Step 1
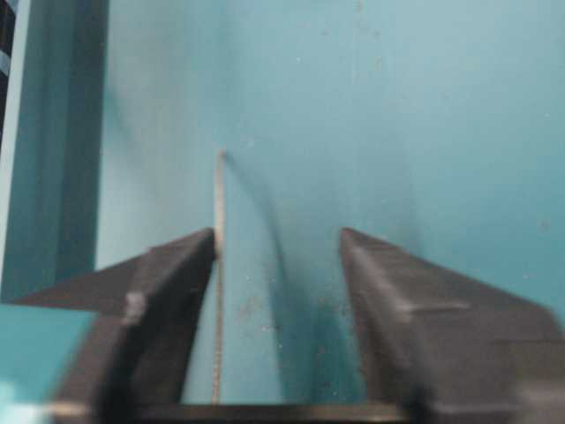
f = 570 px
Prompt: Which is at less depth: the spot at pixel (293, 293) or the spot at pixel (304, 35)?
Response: The spot at pixel (293, 293).

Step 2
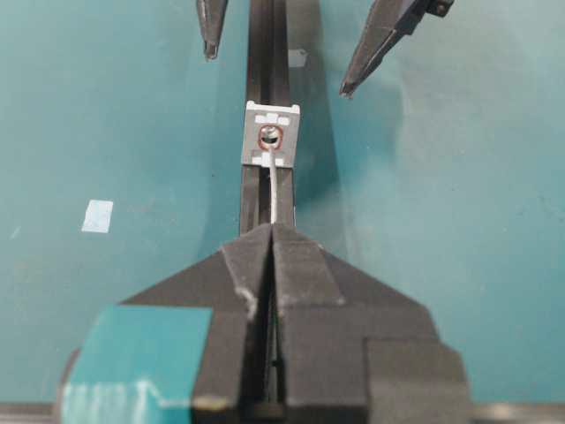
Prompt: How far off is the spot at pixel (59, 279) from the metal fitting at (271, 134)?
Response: 99 mm.

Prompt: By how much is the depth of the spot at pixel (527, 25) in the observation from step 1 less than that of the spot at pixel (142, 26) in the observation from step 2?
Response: 128 mm.

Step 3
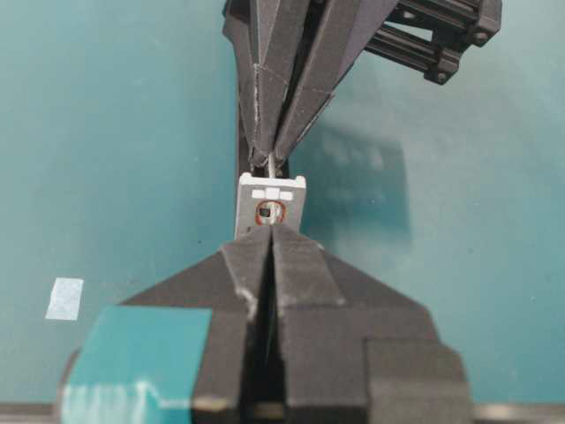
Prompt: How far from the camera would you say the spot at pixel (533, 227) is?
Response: 263 mm.

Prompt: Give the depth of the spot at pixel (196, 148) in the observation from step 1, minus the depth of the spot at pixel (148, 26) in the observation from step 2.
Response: -133 mm.

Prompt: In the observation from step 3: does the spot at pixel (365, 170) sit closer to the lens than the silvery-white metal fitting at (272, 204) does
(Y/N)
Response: N.

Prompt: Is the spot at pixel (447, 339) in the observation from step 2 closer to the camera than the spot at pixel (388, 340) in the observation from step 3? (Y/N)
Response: N.

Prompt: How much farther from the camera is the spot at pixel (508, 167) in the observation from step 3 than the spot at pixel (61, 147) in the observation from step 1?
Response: 75 mm.

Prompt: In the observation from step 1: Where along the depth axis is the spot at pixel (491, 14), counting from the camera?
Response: 218 mm.

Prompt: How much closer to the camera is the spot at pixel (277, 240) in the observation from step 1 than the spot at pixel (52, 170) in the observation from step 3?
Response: 53 mm.

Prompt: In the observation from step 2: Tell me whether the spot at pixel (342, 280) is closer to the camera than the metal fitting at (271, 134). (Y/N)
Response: Y.

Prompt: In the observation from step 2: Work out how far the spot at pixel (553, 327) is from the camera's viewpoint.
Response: 231 mm.

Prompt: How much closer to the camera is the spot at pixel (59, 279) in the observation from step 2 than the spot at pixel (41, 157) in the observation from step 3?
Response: 33 mm.

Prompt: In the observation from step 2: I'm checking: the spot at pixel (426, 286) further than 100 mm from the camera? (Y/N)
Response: Y.

